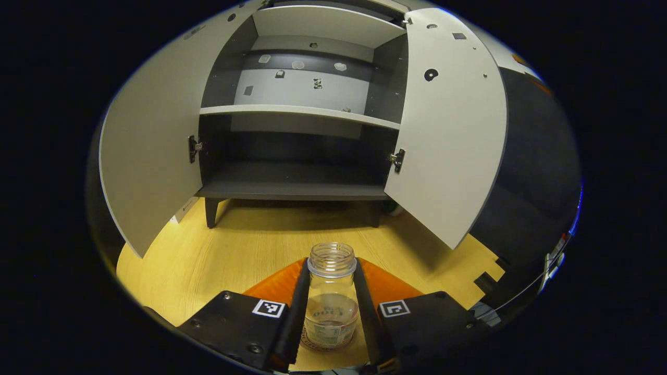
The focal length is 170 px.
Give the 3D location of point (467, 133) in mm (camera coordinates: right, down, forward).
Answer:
(197, -93, 170)

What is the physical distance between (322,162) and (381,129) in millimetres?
230

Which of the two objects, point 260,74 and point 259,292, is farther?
point 260,74

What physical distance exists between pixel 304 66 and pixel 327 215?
0.57 meters

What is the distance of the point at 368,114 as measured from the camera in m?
0.50

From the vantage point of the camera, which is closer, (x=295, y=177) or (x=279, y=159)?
(x=295, y=177)

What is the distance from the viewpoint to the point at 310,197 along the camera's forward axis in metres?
0.33

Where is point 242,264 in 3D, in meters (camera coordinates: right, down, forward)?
(-0.177, 0.167, 0.262)

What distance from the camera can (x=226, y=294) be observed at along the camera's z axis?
0.06 metres

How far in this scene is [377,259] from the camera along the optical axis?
321 mm

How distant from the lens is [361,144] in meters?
0.55

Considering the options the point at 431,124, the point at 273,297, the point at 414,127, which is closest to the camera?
the point at 273,297

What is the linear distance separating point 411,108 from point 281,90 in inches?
16.63

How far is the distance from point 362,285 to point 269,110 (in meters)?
0.32

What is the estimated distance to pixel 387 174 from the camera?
1.294ft

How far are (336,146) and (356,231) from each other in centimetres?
33.8

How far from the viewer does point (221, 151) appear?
40.0 centimetres

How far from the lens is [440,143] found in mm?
225

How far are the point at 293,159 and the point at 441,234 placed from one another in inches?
19.67

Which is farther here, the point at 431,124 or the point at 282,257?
the point at 282,257

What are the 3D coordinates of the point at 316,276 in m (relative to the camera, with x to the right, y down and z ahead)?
(-0.013, 0.078, 0.115)

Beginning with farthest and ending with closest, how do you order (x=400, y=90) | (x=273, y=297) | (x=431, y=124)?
(x=400, y=90) > (x=431, y=124) > (x=273, y=297)

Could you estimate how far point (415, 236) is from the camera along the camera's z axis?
403 mm
